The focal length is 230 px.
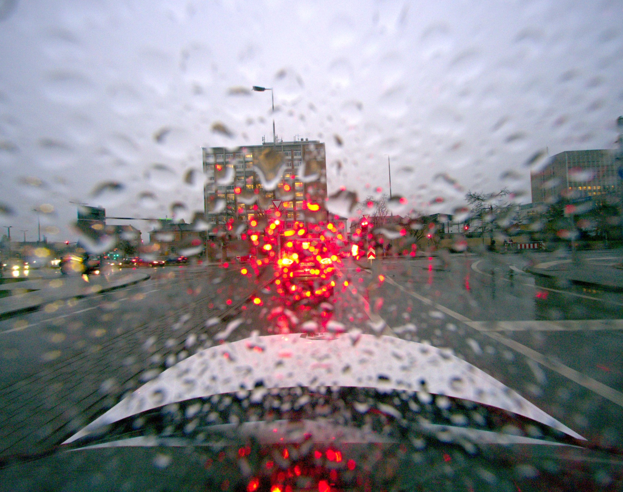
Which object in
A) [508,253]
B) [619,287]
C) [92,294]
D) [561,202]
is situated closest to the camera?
[619,287]

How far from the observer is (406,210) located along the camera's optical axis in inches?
574

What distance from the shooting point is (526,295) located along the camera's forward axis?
22.1 ft

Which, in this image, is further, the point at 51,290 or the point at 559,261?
the point at 559,261

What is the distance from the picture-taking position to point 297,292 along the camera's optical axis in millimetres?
7564

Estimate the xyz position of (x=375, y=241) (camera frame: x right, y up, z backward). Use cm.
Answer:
(392, 20, -1524)

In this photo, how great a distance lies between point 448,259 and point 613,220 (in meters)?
10.7

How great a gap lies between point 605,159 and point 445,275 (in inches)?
251

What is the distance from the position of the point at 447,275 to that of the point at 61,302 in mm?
15284

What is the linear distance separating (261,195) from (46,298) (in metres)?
10.6

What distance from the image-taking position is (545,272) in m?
10.4

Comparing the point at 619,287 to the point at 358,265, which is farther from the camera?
the point at 358,265

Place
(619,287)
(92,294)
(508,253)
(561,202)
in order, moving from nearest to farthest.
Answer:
(619,287), (561,202), (92,294), (508,253)

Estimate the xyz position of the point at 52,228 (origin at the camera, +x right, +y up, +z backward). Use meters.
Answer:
(-63.64, 3.81, -56.26)

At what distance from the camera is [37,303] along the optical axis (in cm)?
753

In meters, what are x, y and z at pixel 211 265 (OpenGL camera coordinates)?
(-13.61, -2.66, -30.31)

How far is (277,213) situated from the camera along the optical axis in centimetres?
1556

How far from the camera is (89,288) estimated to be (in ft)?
35.8

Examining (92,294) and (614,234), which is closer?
(614,234)

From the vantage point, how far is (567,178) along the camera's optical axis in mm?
8436

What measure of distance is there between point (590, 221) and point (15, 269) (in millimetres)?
75378

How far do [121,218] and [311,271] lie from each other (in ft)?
79.1

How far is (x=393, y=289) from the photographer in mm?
14694
